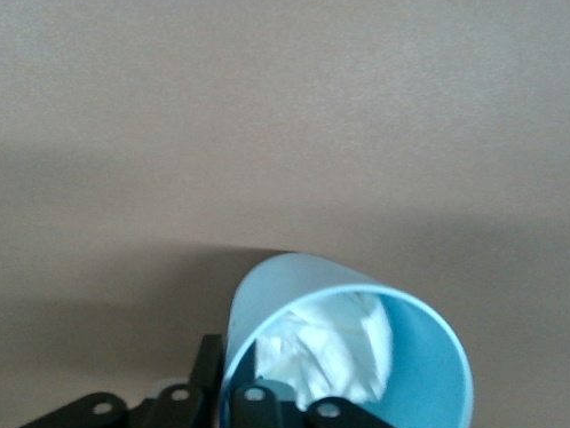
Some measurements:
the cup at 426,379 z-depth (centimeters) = 17.7
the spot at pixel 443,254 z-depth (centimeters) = 21.3
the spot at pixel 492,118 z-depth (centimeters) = 20.4
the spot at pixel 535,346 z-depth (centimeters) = 23.2
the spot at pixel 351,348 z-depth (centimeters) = 18.9
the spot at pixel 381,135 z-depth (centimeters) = 19.8
